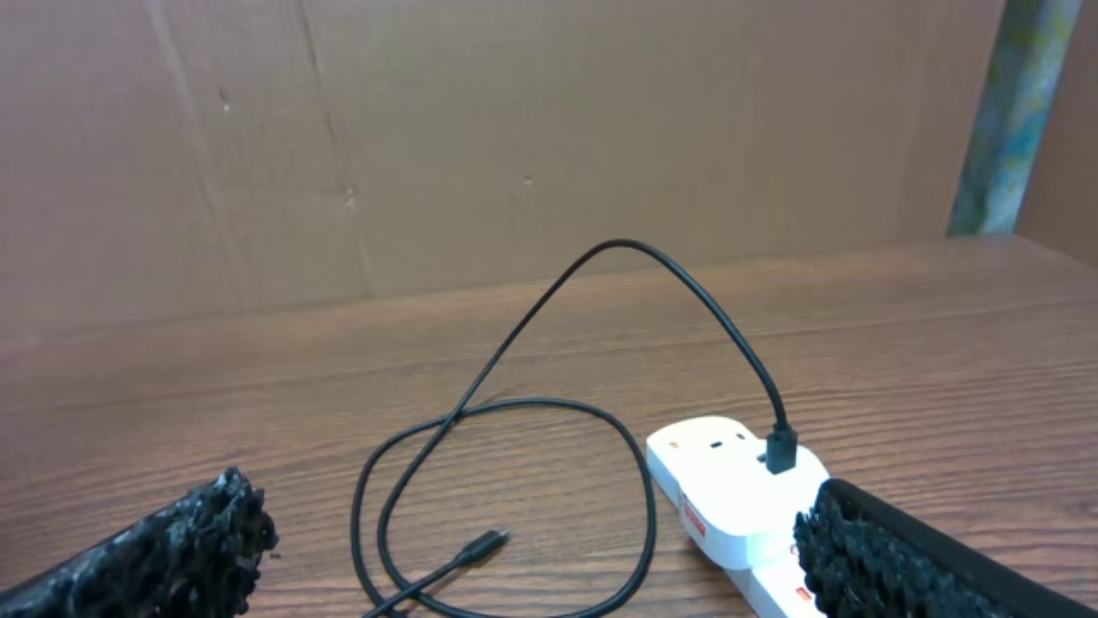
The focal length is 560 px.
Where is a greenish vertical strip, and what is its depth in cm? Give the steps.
Position in the image: (1019, 93)
Edge pixels: (981, 107), (1043, 125)
Size in pixels = sqrt((1043 - 981)^2 + (125 - 107)^2) = 65 px
Actual size ≈ 6.9 cm
Distance = focal length * actual size / size in pixels = 560 * 6.9 / 65 = 59.4 cm
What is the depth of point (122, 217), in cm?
59.6
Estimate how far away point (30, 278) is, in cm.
61.8
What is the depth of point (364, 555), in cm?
31.4
